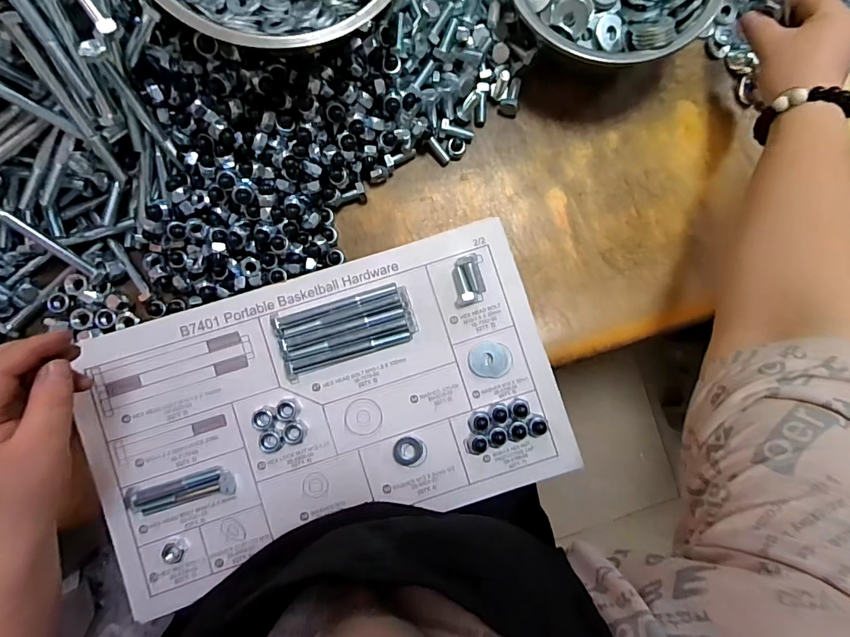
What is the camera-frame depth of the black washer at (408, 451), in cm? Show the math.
Opposite edges: (392, 451), (424, 451)
True size across the line of sight: about 2.6 cm
Size in pixels = 424 - 392 = 32 px
Focal length: about 430 px
Depth = focal length * true size / size in pixels = 430 * 2.6 / 32 = 34.9 cm
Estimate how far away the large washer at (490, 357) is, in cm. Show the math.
Opposite edges: (467, 360), (512, 360)
True size across the line of sight: about 3.7 cm
Size in pixels = 512 - 467 = 45 px
Depth = focal length * true size / size in pixels = 430 * 3.7 / 45 = 35.4 cm
